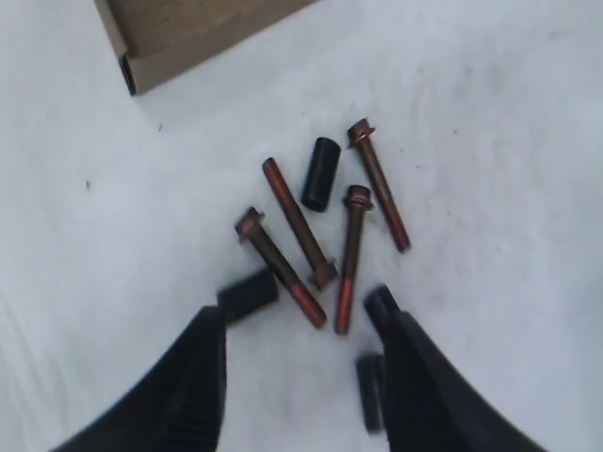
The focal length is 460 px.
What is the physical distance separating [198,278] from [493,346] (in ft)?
0.59

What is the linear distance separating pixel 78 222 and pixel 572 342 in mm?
300

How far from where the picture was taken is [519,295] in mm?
293

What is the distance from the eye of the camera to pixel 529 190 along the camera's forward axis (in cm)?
30.4

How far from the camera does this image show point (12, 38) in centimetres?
24.7

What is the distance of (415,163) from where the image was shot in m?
0.29

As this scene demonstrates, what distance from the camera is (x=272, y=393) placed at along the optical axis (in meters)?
0.25

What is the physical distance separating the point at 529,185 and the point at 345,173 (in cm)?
12.6

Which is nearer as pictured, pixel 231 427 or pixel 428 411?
pixel 428 411

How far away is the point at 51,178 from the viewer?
241mm

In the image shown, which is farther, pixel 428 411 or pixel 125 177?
pixel 125 177

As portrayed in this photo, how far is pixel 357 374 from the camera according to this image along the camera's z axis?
25.4 centimetres

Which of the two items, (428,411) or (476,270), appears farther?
(476,270)

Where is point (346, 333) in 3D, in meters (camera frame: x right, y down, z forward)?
(0.024, 0.070, 0.253)

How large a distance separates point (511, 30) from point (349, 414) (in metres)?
0.27

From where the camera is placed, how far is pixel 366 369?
0.25m

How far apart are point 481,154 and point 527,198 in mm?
42

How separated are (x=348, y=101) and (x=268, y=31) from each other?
0.204ft

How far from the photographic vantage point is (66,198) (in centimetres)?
24.1

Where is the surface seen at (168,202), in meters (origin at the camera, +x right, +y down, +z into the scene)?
(-0.072, -0.002, 0.252)

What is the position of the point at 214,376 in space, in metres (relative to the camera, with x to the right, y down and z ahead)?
(-0.020, 0.039, 0.106)
